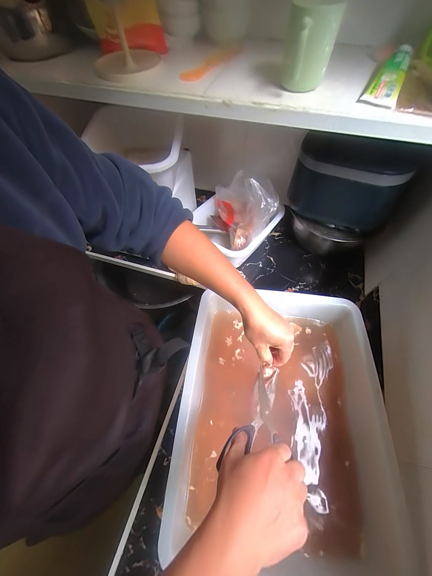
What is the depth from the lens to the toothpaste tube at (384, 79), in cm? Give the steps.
Edge pixels: (404, 44), (383, 107)
Actual span parallel to the image plane ≈ 10.2 cm
Span in pixels = √((404 − 383)² + (107 − 44)²) = 66 px
Focal length ≈ 220 px
Distance = focal length × actual span ÷ span in pixels = 220 × 10.2 ÷ 66 = 34.0 cm
